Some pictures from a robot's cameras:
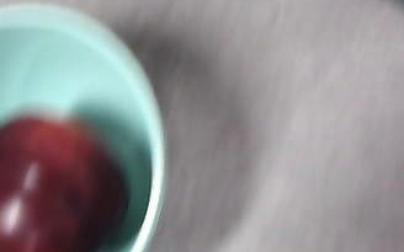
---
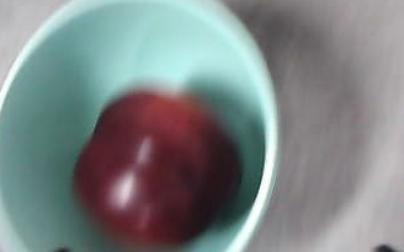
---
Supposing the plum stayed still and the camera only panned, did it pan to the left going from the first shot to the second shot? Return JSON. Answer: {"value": "yes"}
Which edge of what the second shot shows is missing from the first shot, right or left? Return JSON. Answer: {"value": "left"}
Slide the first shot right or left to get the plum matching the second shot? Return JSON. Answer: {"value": "right"}
